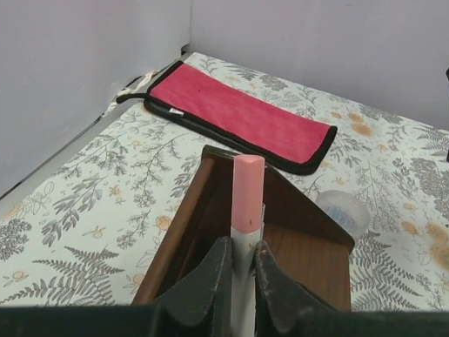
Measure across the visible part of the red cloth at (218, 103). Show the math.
Physical span ~ 27.3 cm
Edge pixels: (162, 79), (319, 147)
Span in the image = sqrt((319 - 162)**2 + (147 - 79)**2) = 171 px
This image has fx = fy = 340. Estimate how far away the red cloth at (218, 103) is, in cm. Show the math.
Distance = focal length * physical span / span in the image = 340 * 27.3 / 171 = 54.3 cm
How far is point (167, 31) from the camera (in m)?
0.64
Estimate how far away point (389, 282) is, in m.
0.36
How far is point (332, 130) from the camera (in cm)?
54.2
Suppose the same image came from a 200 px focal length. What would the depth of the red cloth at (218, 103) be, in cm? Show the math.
Distance = focal length * physical span / span in the image = 200 * 27.3 / 171 = 31.9 cm
